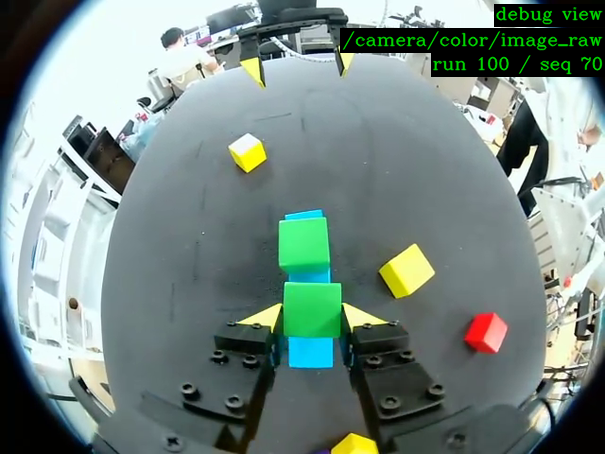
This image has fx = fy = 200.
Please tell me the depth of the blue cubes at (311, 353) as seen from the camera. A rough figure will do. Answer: 5 inches
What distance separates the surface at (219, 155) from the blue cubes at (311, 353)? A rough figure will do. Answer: 10 inches
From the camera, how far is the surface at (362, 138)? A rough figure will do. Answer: 9 inches
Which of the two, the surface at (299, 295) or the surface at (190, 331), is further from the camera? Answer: The surface at (190, 331)
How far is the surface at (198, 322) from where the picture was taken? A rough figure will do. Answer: 6 inches
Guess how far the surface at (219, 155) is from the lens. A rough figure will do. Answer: 10 inches
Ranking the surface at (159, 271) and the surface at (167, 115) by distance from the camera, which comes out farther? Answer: The surface at (167, 115)
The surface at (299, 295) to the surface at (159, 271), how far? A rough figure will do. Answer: 7 inches
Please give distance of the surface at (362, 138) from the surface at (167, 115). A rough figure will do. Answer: 18 inches
